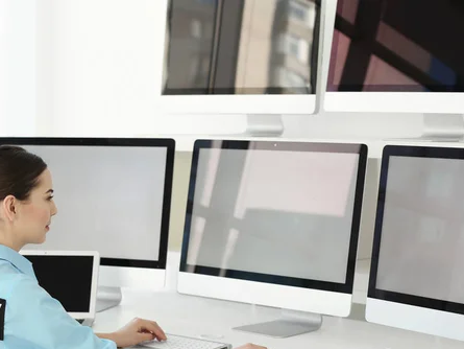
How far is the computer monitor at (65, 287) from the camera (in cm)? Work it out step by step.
Endpoints: (21, 253), (99, 253)
True size ≈ 19.5 cm
Apparent size = 99 - 21 = 78 px
Focal length ≈ 830 px
Depth = focal length × true size / apparent size = 830 × 19.5 / 78 = 207.5 cm
